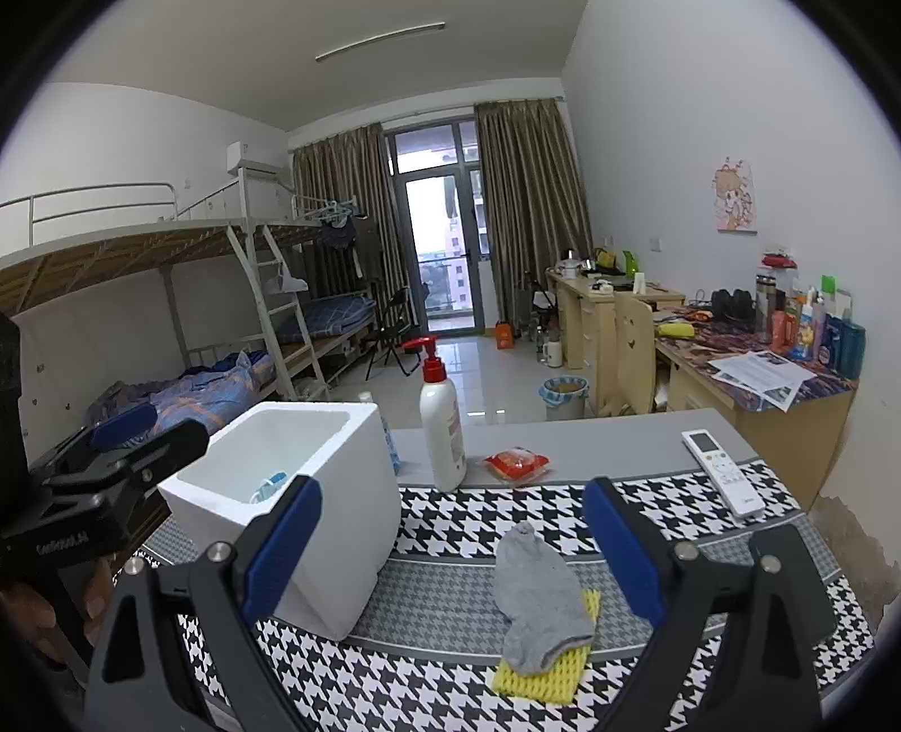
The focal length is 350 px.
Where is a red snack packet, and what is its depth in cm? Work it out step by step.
Position in the image: (517, 466)
Opposite edges: (493, 473), (546, 457)
Apparent size = √((546 - 493)² + (473 - 457)²) = 55 px
True size ≈ 7.3 cm
Distance = focal length · true size / apparent size = 350 · 7.3 / 55 = 46.5 cm
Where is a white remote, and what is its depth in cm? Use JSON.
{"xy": [727, 476], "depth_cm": 32.0}
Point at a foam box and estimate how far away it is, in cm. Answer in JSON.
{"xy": [333, 443], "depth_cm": 26.8}
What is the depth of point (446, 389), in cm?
40.3
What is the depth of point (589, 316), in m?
1.817
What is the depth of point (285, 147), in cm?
324.4
